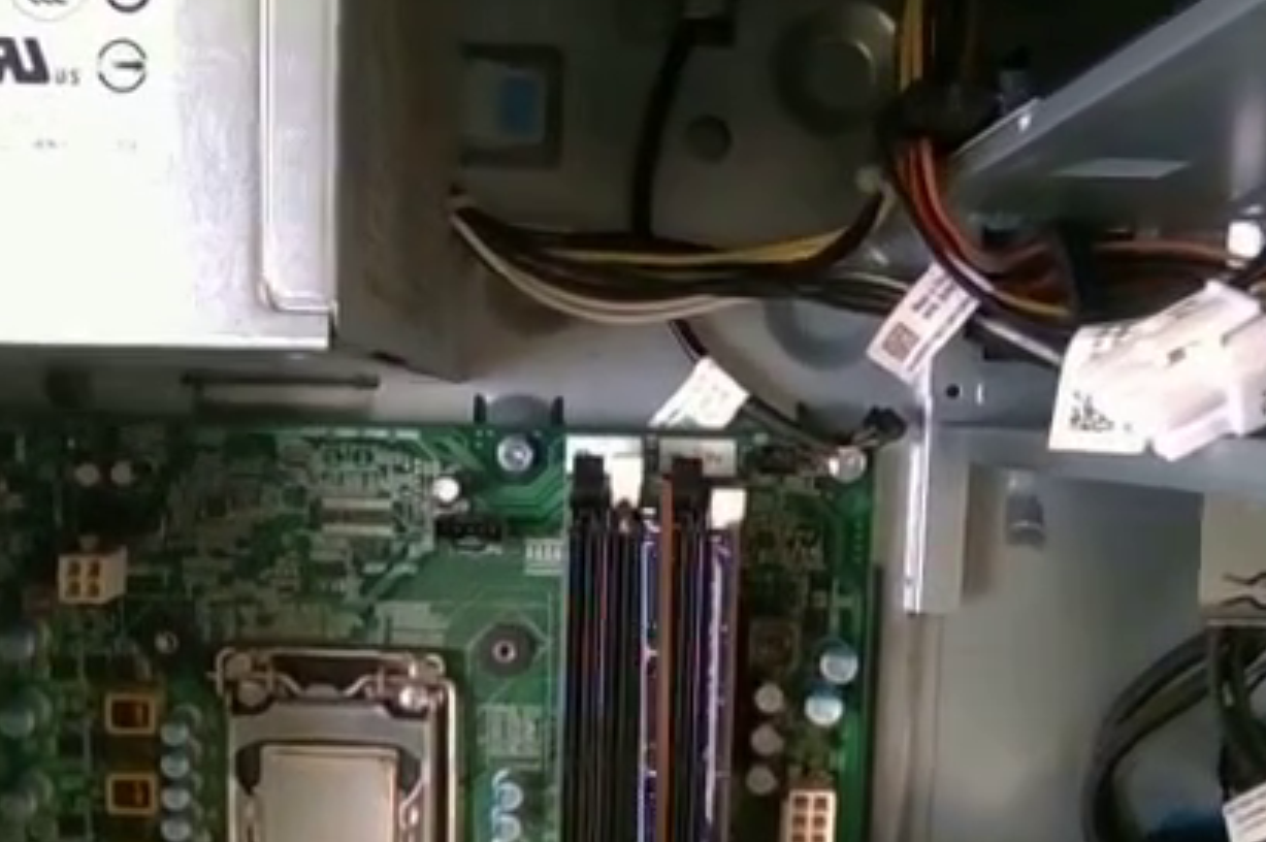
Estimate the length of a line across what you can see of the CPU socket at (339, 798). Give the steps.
Real span ~ 4.9 cm
Edges: (230, 798), (453, 798)
Span in the image = 453 - 230 = 223 px
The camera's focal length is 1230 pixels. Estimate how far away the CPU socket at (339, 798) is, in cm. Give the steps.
Distance = focal length * real span / span in the image = 1230 * 4.9 / 223 = 27.0 cm
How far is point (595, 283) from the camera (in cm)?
25.8
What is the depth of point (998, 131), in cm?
19.8
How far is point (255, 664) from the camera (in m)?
0.268
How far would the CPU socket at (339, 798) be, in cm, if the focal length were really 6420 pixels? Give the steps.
Distance = focal length * real span / span in the image = 6420 * 4.9 / 223 = 141.1 cm
